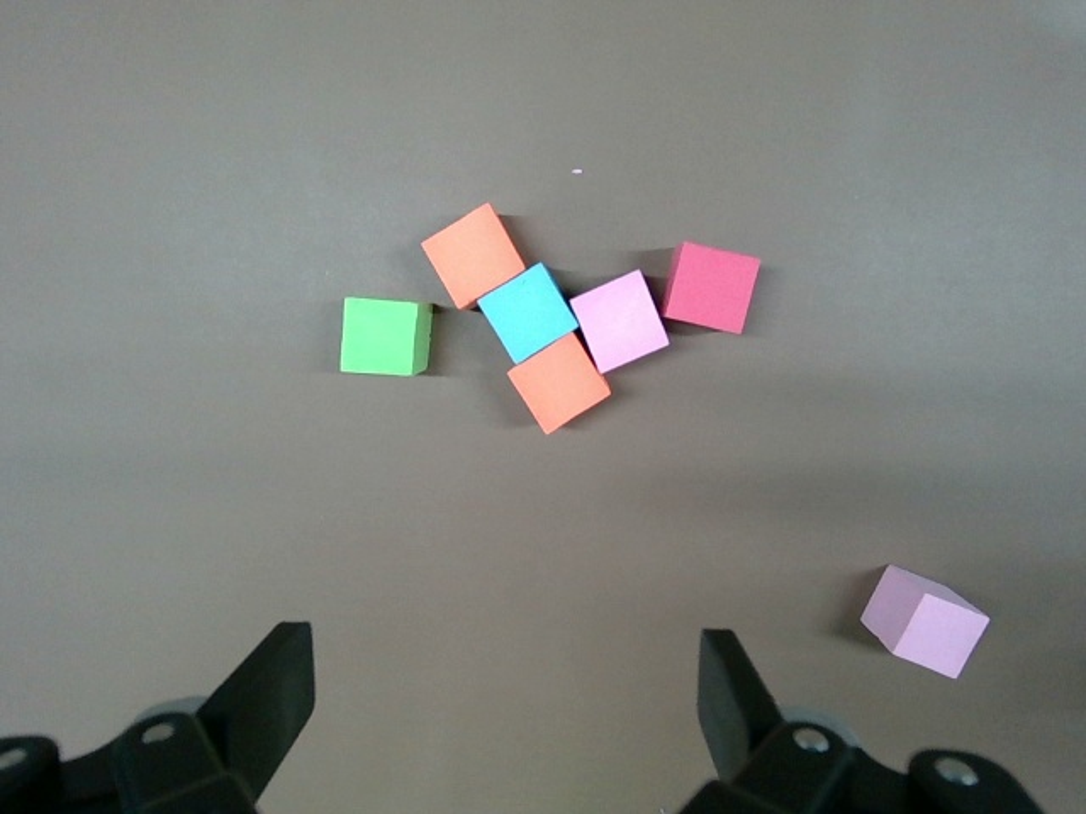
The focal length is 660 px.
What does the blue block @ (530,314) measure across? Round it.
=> 6 centimetres.
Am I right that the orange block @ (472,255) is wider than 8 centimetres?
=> No.
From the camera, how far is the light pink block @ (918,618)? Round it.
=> 54 centimetres.
